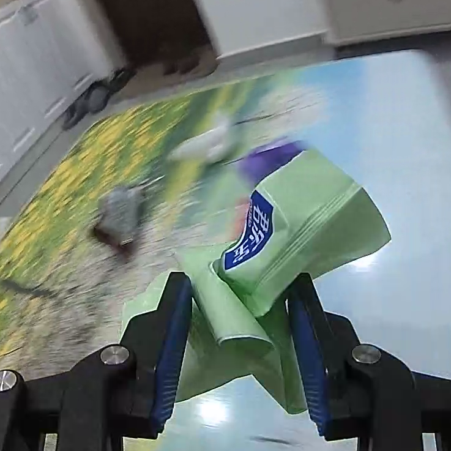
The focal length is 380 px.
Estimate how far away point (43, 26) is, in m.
2.135
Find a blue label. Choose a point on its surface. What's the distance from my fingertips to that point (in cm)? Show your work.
Where the fingertips would meet: at (242, 292), depth: about 12.9 cm
Blue label: at (256, 233), depth: about 11.6 cm
Ahead = object depth - fingertip depth = 11.6 - 12.9 = -1.3 cm
Right of the fingertips: about 0.4 cm
Down from the fingertips: about -2.3 cm
Straight-line distance = sqrt(ahead^2 + right^2 + down^2) = sqrt((-1.3)^2 + 0.4^2 + (-2.3)^2) = 2.7 cm
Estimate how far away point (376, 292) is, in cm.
22.9
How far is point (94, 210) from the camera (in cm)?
43.5
